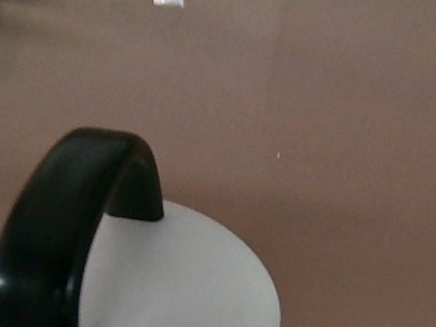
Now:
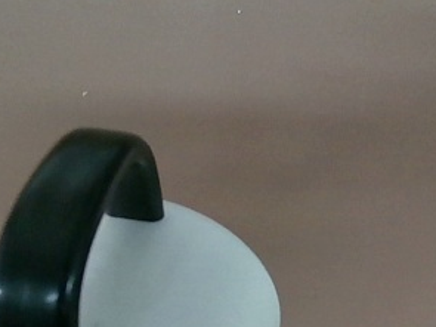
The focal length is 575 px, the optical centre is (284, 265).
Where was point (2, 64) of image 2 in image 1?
hidden
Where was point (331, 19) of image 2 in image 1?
[362, 169]
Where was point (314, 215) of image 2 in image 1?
out of view
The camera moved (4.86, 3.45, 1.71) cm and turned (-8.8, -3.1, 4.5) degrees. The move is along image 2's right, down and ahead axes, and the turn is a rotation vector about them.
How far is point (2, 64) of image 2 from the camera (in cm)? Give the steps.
In image 1: hidden, so can't triangulate
Depth ≈ 46.3 cm
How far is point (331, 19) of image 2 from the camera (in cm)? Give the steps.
In image 1: (362, 169)
Lens distortion: small
Corrected for the turn = (362, 169) rotated by (8.8, 3.1, -4.5) degrees = (386, 66)
Shift in x = 386 - 331 = 55 px
Pixels from centre = 386 - 284 = 102 px
Depth = (focal length * move right - pixels from centre * move ahead) / shift = (575 * 4.86 - 102 * 1.71) / 55 = (2794.5 - 174.42) / 55 = 2620.08 / 55 = 47.6 cm
